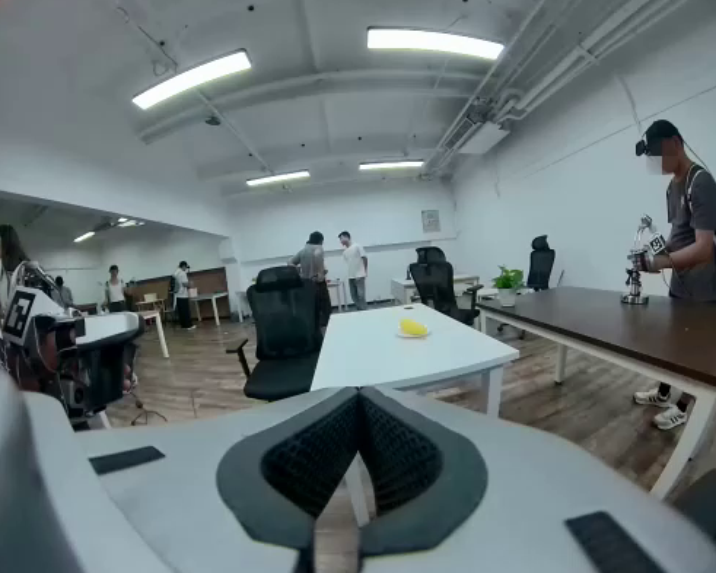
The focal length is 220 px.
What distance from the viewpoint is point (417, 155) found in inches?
160.30

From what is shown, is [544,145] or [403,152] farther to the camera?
[403,152]

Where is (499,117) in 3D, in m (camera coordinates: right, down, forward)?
(1.907, -2.265, 2.217)

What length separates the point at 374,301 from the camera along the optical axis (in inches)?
211.40

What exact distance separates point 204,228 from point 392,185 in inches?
175.55

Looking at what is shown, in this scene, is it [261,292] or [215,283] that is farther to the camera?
[215,283]

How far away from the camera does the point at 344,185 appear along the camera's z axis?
507.0 cm

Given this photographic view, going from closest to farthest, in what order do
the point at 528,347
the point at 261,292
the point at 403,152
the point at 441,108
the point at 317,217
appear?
the point at 261,292, the point at 528,347, the point at 441,108, the point at 403,152, the point at 317,217

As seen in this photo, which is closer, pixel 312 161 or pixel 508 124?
pixel 508 124

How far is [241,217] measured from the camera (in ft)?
16.896

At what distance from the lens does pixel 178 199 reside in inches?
131.82

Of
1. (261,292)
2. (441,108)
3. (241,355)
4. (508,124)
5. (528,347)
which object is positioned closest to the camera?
(241,355)

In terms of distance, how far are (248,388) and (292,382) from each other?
0.860ft

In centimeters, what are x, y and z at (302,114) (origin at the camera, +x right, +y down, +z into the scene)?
(-87.3, -267.8, 286.9)

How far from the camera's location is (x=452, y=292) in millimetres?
1915

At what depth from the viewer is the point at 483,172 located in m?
3.630

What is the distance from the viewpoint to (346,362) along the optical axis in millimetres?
691

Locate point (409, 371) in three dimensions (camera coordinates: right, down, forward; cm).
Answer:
(14.0, 23.5, 58.5)

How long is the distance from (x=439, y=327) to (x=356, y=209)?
15.392ft

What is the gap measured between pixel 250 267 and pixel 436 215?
4847mm

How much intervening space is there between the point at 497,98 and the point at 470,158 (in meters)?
1.910

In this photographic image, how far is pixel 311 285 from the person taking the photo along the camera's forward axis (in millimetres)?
1648

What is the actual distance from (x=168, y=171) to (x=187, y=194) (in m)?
0.642
